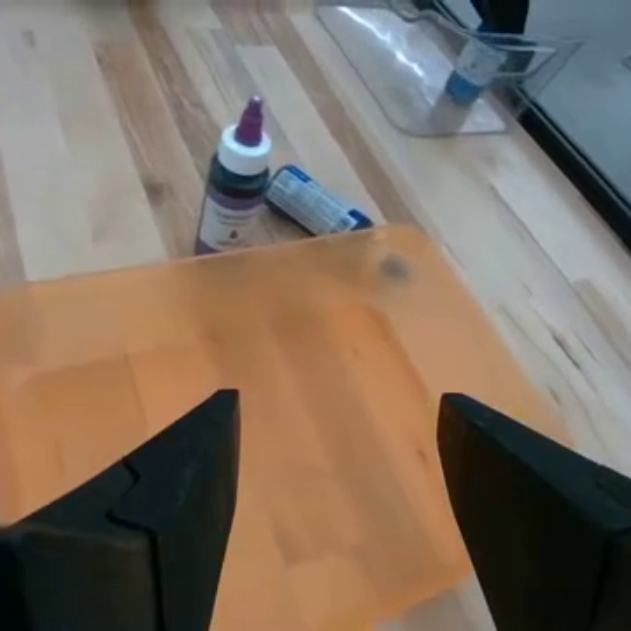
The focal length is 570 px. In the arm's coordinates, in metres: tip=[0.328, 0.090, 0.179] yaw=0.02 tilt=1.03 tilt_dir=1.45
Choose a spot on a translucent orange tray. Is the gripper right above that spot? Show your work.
Translucent orange tray: pixel (297, 404)
Going straight down, the gripper lands at: (216, 611)
Gap right in the picture ≈ 0.038 m
Gap up in the picture ≈ 0.111 m
Picture right, in the arm's axes = (cos(yaw), sin(yaw)) = (cos(0.02), sin(0.02)) = (1.000, 0.020)
Picture up, in the arm's axes = (-sin(yaw), cos(yaw)) = (-0.020, 1.000)
Move = gap right × picture right + gap up × picture up = 0.038 × (1.000, 0.020) + 0.111 × (-0.020, 1.000) = (0.036, 0.112) m
New position = tip + move = (0.328, 0.090) + (0.036, 0.112) = (0.364, 0.202) m
Length of the move = √(0.036² + 0.112²) = 0.118 m
Lined up (within 0.02 m)? 0.118 ≥ 0.02, so no
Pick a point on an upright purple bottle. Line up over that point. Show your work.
Upright purple bottle: pixel (237, 176)
Going straight down, the gripper lands at: (216, 611)
Gap right in the picture ≈ -0.015 m (measured parallel to the ground, though from here the point appears right of the landing spot)
Gap up in the picture ≈ 0.201 m
Picture right, in the arm's axes = (cos(yaw), sin(yaw)) = (cos(0.02), sin(0.02)) = (1.000, 0.020)
Picture up, in the arm's axes = (-sin(yaw), cos(yaw)) = (-0.020, 1.000)
Move = gap right × picture right + gap up × picture up = -0.015 × (1.000, 0.020) + 0.201 × (-0.020, 1.000) = (-0.019, 0.201) m
New position = tip + move = (0.328, 0.090) + (-0.019, 0.201) = (0.309, 0.291) m
Length of the move = √((-0.019)² + 0.201²) = 0.202 m
Lined up already (within 0.02 m)? 0.202 ≥ 0.02, so no
